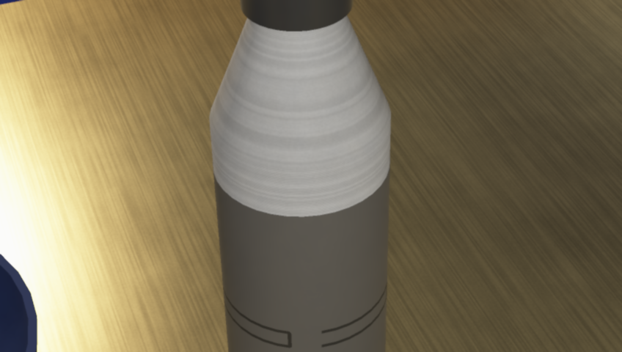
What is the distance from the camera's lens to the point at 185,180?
51.9 centimetres

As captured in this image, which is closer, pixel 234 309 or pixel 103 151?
pixel 234 309

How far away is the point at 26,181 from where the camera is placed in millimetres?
520

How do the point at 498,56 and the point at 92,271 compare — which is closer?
the point at 92,271

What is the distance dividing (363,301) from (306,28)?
9.3cm

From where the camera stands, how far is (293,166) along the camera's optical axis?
0.337 metres

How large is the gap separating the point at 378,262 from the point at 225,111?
0.068m

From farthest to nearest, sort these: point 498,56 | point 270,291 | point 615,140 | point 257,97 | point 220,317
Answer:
point 498,56, point 615,140, point 220,317, point 270,291, point 257,97

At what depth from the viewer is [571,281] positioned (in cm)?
46.6

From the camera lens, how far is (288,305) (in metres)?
0.368

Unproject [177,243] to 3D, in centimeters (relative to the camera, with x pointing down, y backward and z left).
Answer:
(2.6, -48.7, 5.2)

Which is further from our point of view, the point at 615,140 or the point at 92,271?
the point at 615,140

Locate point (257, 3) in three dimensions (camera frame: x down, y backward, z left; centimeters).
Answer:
(-4.4, -32.2, 1.4)

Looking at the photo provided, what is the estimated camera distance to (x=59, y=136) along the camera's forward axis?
54.5 centimetres

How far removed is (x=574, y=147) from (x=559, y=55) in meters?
0.072

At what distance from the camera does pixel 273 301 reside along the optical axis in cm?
36.8

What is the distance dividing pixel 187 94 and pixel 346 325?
21.8 cm

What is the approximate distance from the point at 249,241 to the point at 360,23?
27.6 cm

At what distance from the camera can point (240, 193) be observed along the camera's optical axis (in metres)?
0.350

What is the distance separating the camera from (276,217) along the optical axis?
34.8 centimetres

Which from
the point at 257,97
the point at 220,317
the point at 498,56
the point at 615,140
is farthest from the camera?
the point at 498,56

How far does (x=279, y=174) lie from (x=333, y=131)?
1.9 centimetres

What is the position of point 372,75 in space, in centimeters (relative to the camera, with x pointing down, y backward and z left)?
(-2.8, -34.8, -1.7)
